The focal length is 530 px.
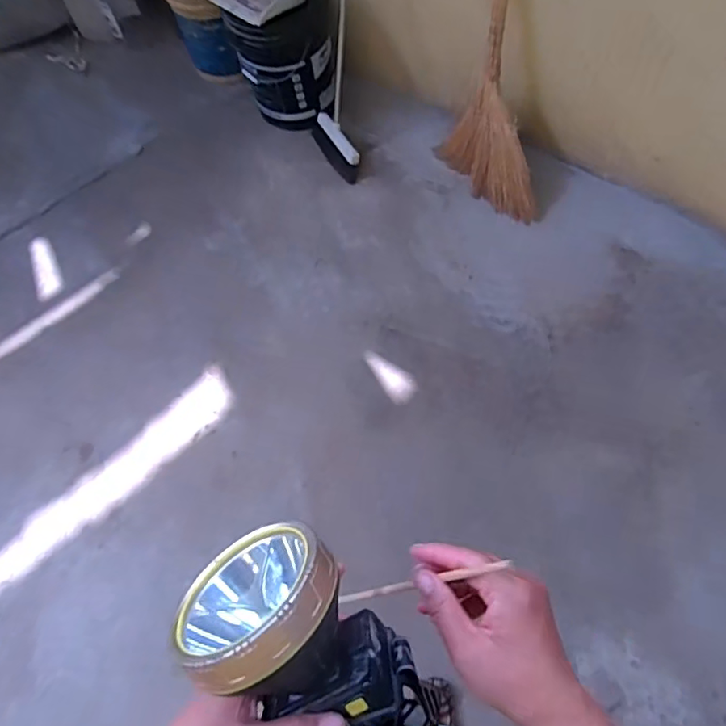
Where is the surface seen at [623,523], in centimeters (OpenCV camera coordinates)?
(67.2, 41.5, 131.9)

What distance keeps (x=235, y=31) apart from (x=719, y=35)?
1.421m

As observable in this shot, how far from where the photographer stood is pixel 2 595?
4.376 ft

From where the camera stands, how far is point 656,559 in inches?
49.70

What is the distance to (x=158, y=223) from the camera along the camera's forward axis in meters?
1.926

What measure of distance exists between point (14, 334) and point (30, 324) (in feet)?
0.175

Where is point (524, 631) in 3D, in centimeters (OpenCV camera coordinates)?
(9.7, 16.0, 30.9)

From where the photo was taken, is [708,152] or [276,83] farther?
[276,83]

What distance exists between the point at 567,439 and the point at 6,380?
5.377 ft

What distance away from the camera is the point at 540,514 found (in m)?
1.393

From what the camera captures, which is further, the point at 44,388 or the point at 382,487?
the point at 44,388

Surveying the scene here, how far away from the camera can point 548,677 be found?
30.0 centimetres

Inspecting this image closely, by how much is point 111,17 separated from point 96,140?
52.6 centimetres

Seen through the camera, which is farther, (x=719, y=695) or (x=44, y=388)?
(x=44, y=388)

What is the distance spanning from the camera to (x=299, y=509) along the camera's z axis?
1364 mm

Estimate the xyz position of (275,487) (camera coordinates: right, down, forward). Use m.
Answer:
(-0.223, 0.329, 1.419)

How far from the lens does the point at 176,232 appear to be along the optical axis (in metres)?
1.877

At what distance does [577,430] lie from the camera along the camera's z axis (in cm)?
143.3

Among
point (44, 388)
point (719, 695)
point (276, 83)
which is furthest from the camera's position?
point (276, 83)

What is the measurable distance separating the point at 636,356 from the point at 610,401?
0.153 m

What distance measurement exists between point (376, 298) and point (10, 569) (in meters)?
1.189

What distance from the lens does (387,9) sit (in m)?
1.834

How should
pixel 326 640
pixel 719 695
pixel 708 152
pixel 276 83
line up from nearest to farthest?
pixel 326 640 → pixel 719 695 → pixel 708 152 → pixel 276 83
